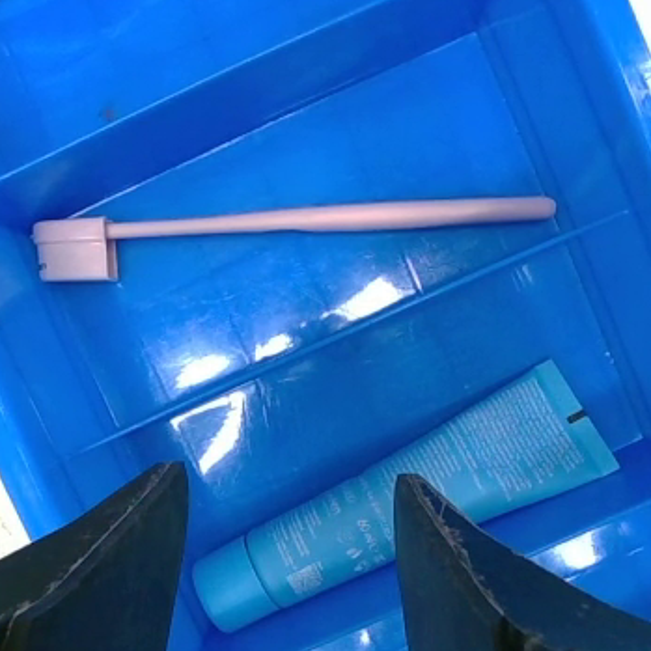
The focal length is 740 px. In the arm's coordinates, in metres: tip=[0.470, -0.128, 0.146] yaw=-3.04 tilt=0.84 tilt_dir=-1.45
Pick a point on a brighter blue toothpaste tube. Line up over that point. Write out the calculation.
Brighter blue toothpaste tube: at (521, 448)
Spot straight below the gripper: (308, 433)
Gap right in the image ≈ 0.074 m
Gap up in the image ≈ -0.004 m
Image right, in the arm's axes = (cos(yaw), sin(yaw)) = (cos(-3.04), sin(-3.04)) = (-0.995, -0.101)
Image up, in the arm's axes = (-sin(yaw), cos(yaw)) = (0.101, -0.995)
Move = gap right × image right + gap up × image up = 0.074 × (-0.995, -0.101) + (-0.004) × (0.101, -0.995) = (-0.074, -0.003) m
New position = tip + move = (0.470, -0.128) + (-0.074, -0.003) = (0.396, -0.131) m
Length of the move = √((-0.074)² + (-0.003)²) = 0.074 m
Already lined up (within 0.02 m)? 0.074 ≥ 0.02, so no
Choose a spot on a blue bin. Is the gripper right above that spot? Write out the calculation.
Blue bin: at (10, 86)
Spot straight below the gripper: (308, 433)
Gap right in the image ≈ -0.109 m
Gap up in the image ≈ 0.125 m
Image right, in the arm's axes = (cos(yaw), sin(yaw)) = (cos(-3.04), sin(-3.04)) = (-0.995, -0.101)
Image up, in the arm's axes = (-sin(yaw), cos(yaw)) = (0.101, -0.995)
Move = gap right × image right + gap up × image up = -0.109 × (-0.995, -0.101) + 0.125 × (0.101, -0.995) = (0.121, -0.113) m
New position = tip + move = (0.470, -0.128) + (0.121, -0.113) = (0.591, -0.241) m
Length of the move = √(0.121² + (-0.113)²) = 0.166 m
Lined up (within 0.02 m)? 0.166 ≥ 0.02, so no
